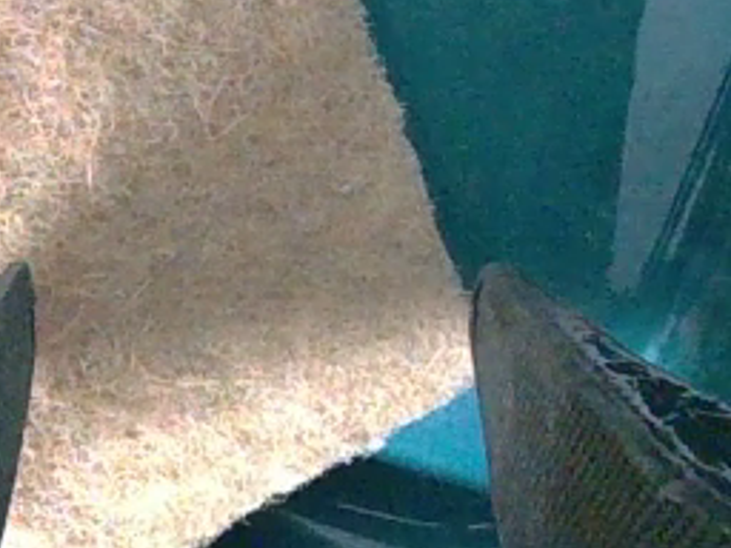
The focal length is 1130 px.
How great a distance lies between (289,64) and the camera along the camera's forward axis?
0.16 m

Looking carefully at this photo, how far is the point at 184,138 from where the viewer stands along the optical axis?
0.16 m

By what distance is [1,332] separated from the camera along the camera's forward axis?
0.12 m

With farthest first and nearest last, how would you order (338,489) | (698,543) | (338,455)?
(338,489) > (338,455) > (698,543)

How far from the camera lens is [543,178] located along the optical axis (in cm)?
18.4

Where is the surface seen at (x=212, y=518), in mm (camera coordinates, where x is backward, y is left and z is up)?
(-165, 22, -35)

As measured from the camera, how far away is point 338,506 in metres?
0.21

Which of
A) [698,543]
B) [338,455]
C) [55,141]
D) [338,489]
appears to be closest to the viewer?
[698,543]

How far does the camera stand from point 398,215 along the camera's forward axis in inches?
6.86

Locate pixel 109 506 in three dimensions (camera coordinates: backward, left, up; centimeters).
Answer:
(-15.9, 3.6, -3.3)

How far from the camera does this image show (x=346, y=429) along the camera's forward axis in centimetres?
17.2

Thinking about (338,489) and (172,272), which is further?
(338,489)

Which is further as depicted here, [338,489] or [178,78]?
[338,489]

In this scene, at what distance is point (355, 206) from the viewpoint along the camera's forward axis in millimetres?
171

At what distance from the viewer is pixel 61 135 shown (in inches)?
5.86

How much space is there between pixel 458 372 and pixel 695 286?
4.0cm

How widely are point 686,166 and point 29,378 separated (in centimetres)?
10.4

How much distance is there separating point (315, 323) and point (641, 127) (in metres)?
0.06

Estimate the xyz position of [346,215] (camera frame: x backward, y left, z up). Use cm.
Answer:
(-17.0, 0.3, 0.9)

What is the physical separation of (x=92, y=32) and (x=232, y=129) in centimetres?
2.5

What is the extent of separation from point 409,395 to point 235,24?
63 mm

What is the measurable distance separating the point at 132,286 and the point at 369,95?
47 millimetres
